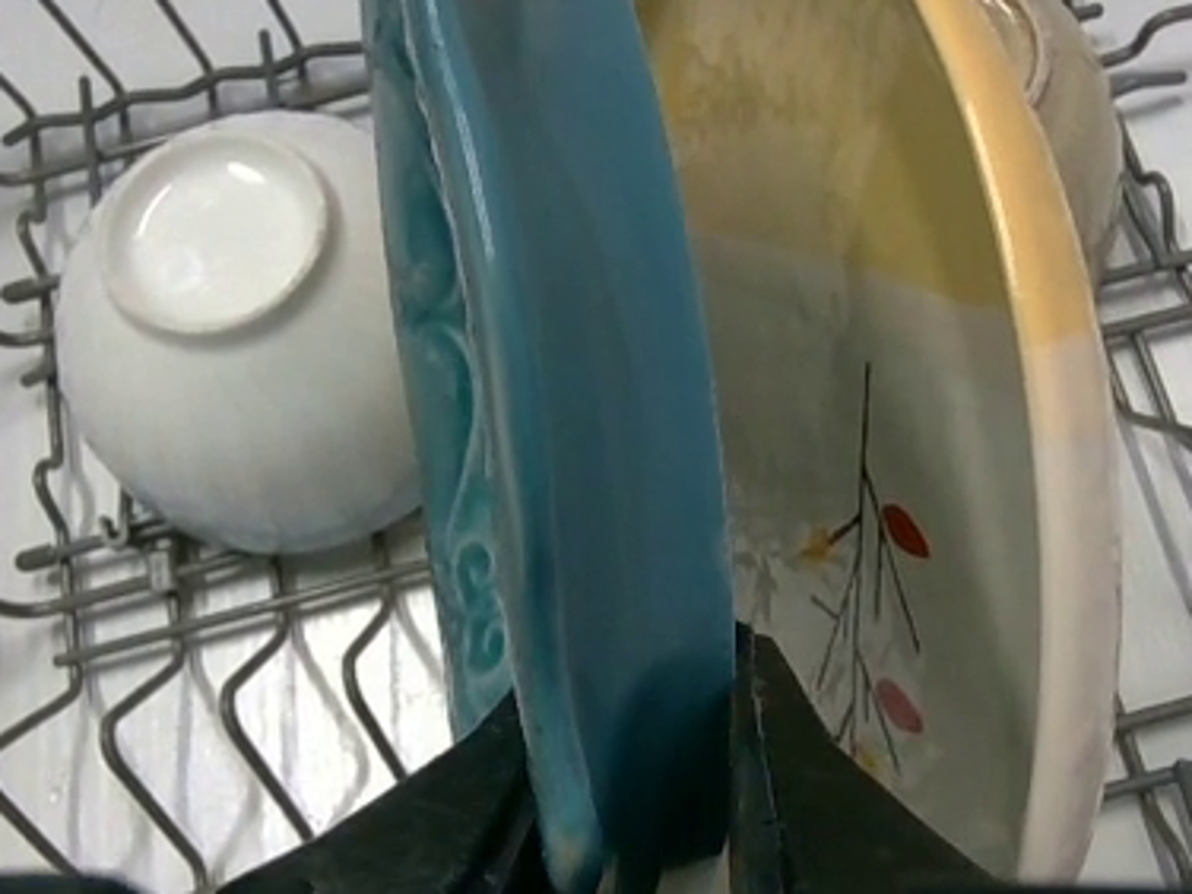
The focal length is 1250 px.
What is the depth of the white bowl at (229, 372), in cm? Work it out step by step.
Actual size ≈ 10.3 cm
Opposite edges: (199, 131), (255, 549)
Size in the image = √((255 - 199)² + (549 - 131)²) = 422 px
Distance = focal length × actual size / size in the image = 1250 × 10.3 / 422 = 30.5 cm
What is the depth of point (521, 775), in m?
0.10
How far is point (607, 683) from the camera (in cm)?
10.3
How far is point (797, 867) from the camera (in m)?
0.08
